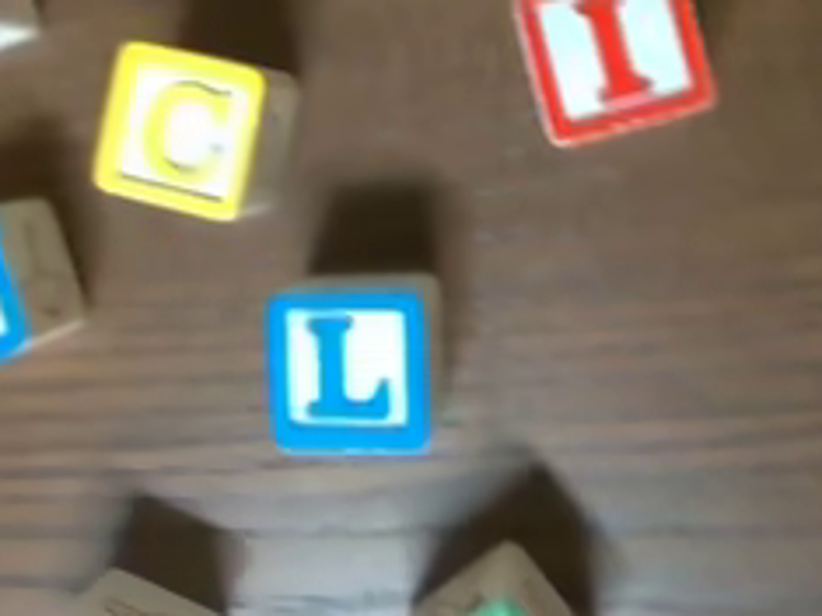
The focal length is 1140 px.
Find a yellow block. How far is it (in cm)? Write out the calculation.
Position in the image: (187, 103)
Edges: (164, 209), (197, 55)
Apparent size = √((197 - 164)² + (209 - 55)²) = 157 px
Physical size ≈ 3.1 cm
Depth = focal length × physical size / apparent size = 1140 × 3.1 / 157 = 22.5 cm
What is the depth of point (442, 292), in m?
0.242
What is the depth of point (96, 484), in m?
0.259
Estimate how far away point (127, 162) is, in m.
0.222
